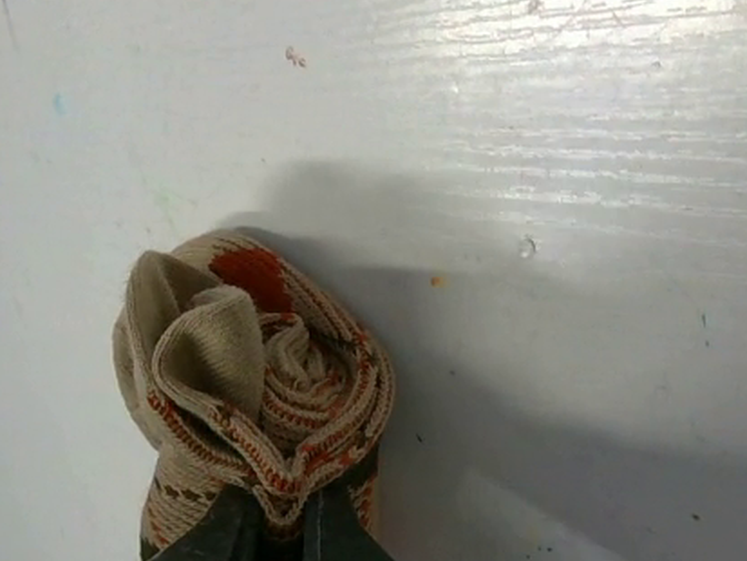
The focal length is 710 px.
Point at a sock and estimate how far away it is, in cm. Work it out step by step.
Position in the image: (259, 391)
Endpoints: (157, 469), (379, 438)
Apparent span = √((379 − 157)² + (469 − 438)²) = 224 px
Actual span ≈ 4.6 cm
Distance from the camera = focal length × actual span ÷ apparent span = 710 × 4.6 ÷ 224 = 14.6 cm
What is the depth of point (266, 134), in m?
0.163
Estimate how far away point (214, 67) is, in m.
0.167
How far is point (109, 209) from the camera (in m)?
0.219
